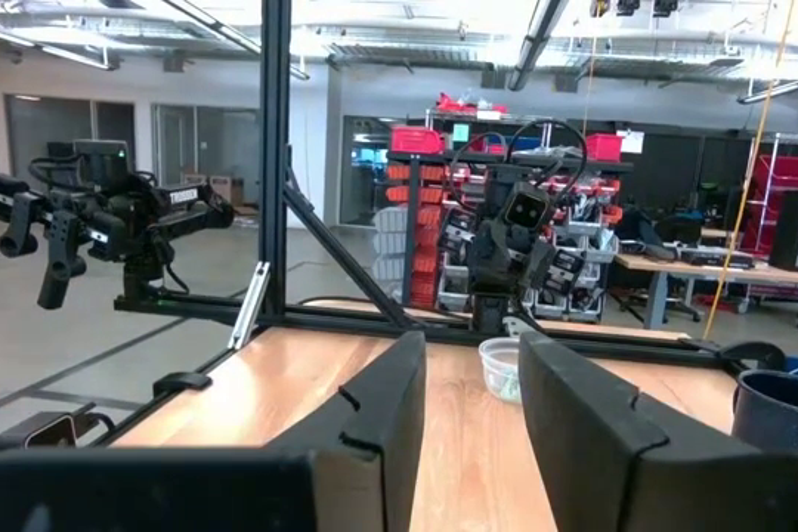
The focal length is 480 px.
finger alignment to the dark blue handled mug ... Right: 31.1 centimeters; down: 20.4 centimeters.
the dark blue handled mug offset from the jaw tips along pointing direction ... 24.2 centimeters.
